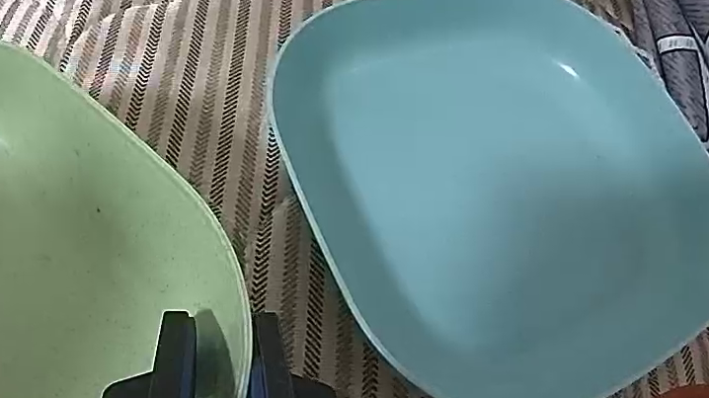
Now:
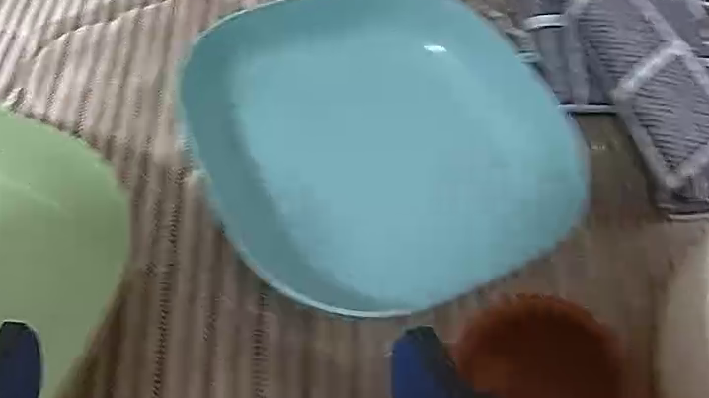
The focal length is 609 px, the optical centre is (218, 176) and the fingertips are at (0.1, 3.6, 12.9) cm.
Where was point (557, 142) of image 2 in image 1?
out of view
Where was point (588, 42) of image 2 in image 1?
out of view
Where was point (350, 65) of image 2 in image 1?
[468, 78]
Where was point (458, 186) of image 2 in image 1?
[597, 238]
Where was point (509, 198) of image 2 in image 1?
[654, 257]
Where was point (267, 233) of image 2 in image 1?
[374, 285]
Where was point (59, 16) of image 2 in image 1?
out of view
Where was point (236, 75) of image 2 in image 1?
[336, 80]
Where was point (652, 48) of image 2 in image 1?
out of view
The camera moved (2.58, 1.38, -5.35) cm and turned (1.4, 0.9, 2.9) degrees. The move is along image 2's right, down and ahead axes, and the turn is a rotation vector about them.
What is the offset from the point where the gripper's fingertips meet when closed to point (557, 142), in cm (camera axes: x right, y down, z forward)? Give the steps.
In image 1: out of view, so can't triangulate
Depth by eye ≈ 20.8 cm
Right of the camera ≈ 13.0 cm
Down from the camera ≈ -1.3 cm
From the fingertips = (right, down, depth) - fingertips = (13.0, -1.3, 20.8) - (0.1, 3.6, 12.9) = (12.9, -4.9, 7.9) cm
Between the fingers? no
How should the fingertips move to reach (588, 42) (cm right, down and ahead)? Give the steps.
In image 1: out of view, so can't triangulate
Depth by eye ≈ 21.8 cm
Right of the camera ≈ 15.6 cm
Down from the camera ≈ -5.6 cm
From the fingertips = (right, down, depth) - fingertips = (15.6, -5.6, 21.8) - (0.1, 3.6, 12.9) = (15.5, -9.2, 8.9) cm
Between the fingers? no
